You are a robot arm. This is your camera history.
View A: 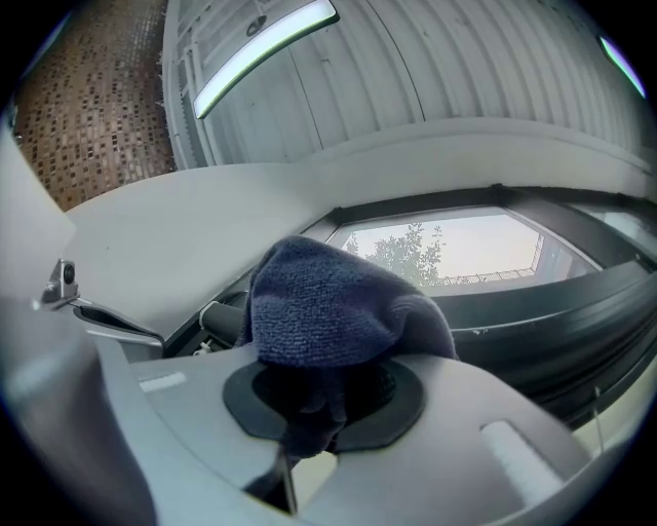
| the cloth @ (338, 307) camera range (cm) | 7 |
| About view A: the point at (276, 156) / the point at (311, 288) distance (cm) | 147 |
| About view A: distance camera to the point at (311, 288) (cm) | 7 |
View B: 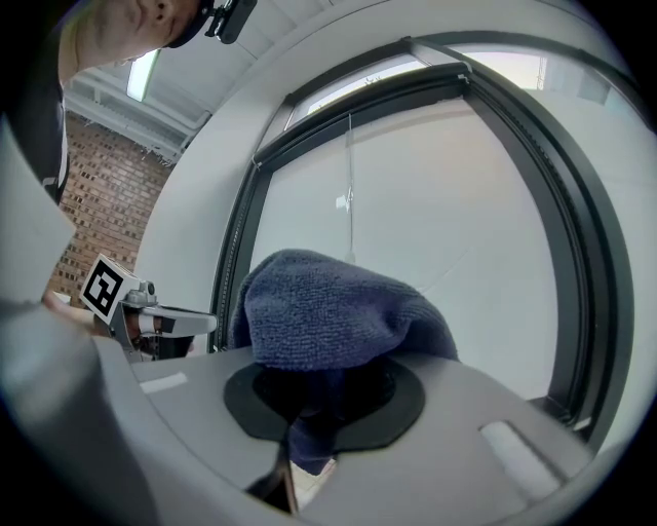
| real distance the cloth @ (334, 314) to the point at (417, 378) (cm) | 4 |
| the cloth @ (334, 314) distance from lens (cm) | 6 |
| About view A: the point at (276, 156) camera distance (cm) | 115 |
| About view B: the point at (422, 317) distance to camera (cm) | 7 |
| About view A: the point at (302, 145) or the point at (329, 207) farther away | point at (302, 145) |
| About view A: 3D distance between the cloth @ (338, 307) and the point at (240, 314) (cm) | 17 |
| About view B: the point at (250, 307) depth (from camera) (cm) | 7 |
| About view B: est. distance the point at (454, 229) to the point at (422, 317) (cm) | 26 |
